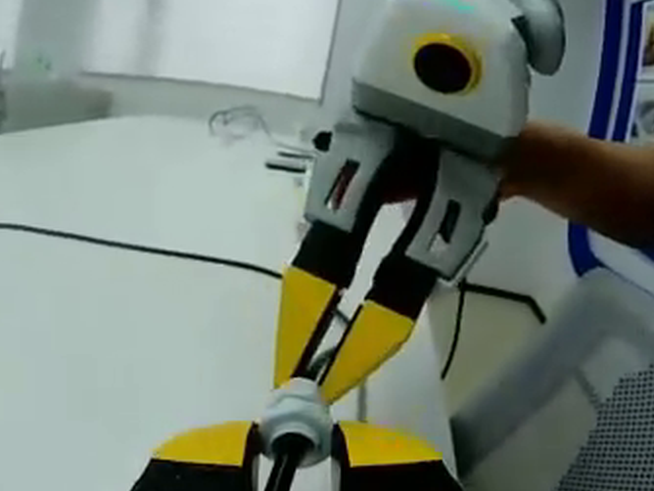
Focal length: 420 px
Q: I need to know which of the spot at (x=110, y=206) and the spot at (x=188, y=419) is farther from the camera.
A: The spot at (x=110, y=206)
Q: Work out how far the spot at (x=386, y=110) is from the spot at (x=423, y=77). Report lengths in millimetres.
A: 29 millimeters
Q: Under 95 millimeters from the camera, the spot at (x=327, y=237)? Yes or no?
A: No
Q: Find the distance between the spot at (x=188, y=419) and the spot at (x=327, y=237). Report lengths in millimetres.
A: 176 millimeters
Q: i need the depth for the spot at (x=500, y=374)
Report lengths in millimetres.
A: 291 millimeters
